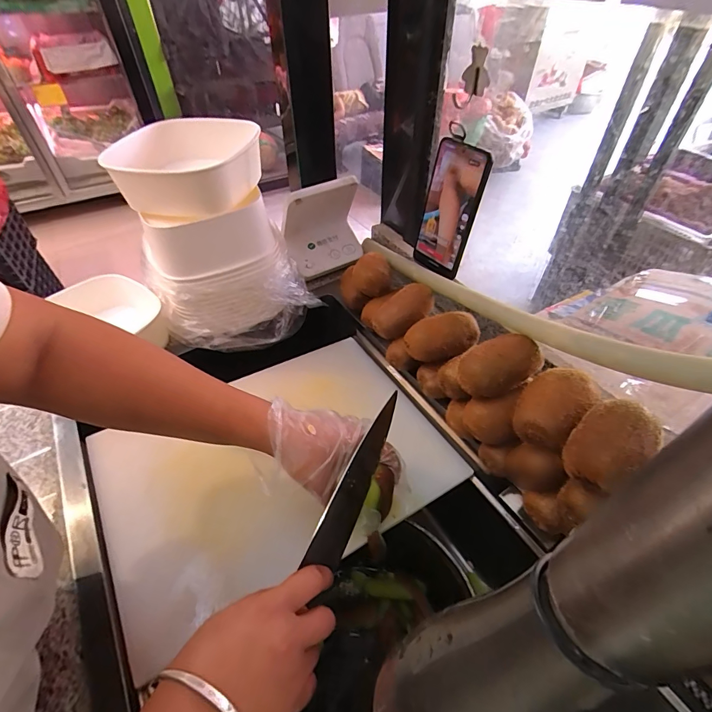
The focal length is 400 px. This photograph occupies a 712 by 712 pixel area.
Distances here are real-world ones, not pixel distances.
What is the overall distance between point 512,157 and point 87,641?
2.788 meters

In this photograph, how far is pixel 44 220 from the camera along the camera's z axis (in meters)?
2.140

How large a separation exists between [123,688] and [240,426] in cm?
20.7

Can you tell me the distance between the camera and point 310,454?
34.3 centimetres

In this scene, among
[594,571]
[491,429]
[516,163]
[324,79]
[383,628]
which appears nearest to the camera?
[594,571]

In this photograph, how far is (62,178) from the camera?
2.109m

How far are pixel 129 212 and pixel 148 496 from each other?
2213 mm

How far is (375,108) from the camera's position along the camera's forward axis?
8.056 ft

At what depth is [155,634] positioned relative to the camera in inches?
13.12

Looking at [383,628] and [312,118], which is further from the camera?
[312,118]

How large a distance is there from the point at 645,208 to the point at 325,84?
56.2cm

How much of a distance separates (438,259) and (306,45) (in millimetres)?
430

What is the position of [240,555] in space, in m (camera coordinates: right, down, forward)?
(-0.112, 0.194, 0.389)

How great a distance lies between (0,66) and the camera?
6.061ft

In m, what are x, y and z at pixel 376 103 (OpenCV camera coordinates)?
(0.125, -1.554, 2.463)

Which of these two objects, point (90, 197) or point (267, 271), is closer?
point (267, 271)

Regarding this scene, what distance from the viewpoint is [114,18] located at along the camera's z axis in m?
1.791

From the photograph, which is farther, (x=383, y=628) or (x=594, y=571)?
(x=383, y=628)

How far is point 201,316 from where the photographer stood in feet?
1.700

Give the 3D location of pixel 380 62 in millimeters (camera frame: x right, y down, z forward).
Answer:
(143, -1737, 2366)

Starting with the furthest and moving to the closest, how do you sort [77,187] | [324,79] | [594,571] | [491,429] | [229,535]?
[77,187] > [324,79] > [229,535] > [491,429] > [594,571]

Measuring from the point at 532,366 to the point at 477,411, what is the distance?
6.3cm

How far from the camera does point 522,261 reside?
1.992m
